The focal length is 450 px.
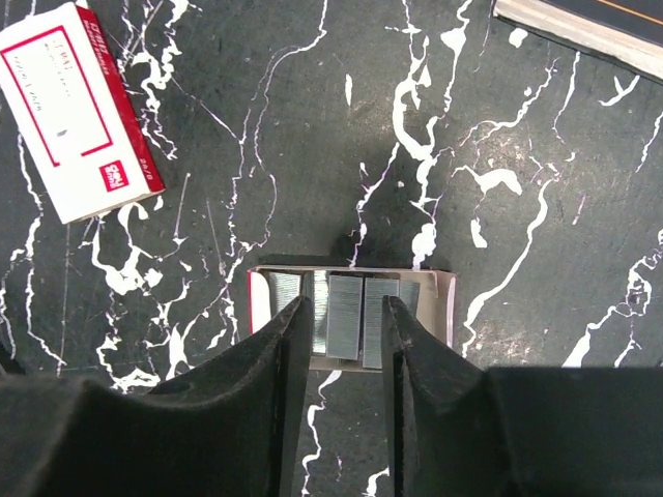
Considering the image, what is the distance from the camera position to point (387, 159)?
0.161 meters

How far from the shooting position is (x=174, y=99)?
17.1 centimetres

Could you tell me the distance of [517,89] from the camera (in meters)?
0.148

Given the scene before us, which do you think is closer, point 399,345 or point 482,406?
point 482,406

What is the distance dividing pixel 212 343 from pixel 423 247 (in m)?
0.095

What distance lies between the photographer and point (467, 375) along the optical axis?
7.9 cm

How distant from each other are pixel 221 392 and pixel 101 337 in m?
0.151

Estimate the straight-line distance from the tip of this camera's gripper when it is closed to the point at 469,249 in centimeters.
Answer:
5.2

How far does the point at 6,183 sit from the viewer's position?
0.191 m

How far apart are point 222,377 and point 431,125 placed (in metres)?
0.113

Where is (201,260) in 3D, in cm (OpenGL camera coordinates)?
(-5.1, -0.5, -18.3)

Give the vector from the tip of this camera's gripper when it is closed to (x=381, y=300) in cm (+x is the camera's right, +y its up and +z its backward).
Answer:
(1.4, 0.0, -1.5)

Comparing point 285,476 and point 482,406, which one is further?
point 285,476

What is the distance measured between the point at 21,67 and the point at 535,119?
18.1 centimetres

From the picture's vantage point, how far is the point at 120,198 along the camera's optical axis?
0.560 ft

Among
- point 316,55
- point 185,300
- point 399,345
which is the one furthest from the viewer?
point 185,300

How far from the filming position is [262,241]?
17.6 centimetres

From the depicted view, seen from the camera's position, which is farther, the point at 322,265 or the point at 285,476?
the point at 322,265

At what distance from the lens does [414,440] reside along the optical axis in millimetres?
77

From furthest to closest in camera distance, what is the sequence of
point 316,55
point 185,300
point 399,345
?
point 185,300
point 316,55
point 399,345

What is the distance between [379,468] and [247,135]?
146 millimetres

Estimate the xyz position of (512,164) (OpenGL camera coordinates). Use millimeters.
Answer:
(64, 30, -153)

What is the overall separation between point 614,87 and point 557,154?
28mm

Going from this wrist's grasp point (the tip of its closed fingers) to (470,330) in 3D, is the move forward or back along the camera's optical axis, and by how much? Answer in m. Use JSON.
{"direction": "forward", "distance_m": 0.019}

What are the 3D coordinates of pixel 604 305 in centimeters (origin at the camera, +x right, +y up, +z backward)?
(10.1, -2.1, -15.7)

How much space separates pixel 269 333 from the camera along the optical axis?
110mm

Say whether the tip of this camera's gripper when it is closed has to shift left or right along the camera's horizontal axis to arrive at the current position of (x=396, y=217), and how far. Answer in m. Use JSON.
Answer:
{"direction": "right", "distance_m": 0.020}
